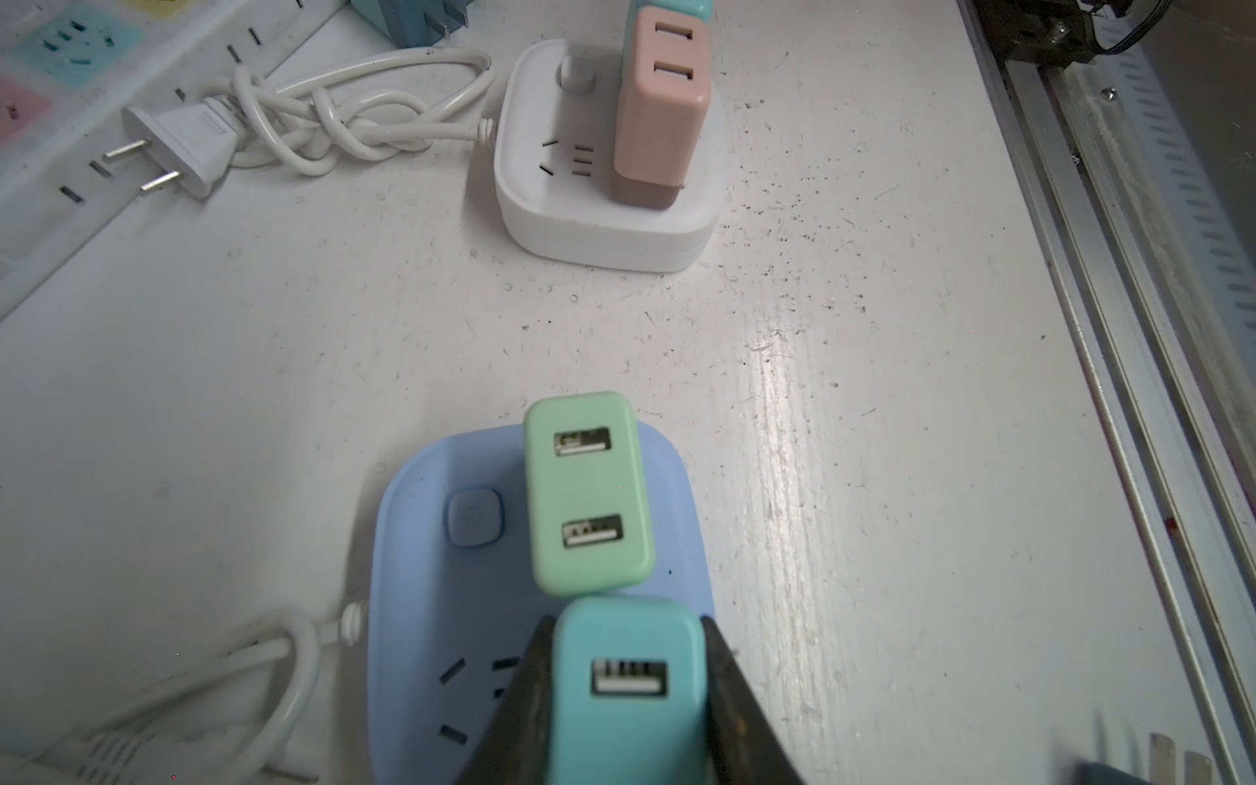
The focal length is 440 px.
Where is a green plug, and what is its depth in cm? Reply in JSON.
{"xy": [591, 532], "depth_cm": 9.2}
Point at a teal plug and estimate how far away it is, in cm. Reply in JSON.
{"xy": [630, 644], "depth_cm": 7.3}
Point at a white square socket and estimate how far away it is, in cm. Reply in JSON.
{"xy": [564, 216], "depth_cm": 17.4}
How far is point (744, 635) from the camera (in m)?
0.16
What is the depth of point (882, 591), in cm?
17.0
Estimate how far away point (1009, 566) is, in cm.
18.0
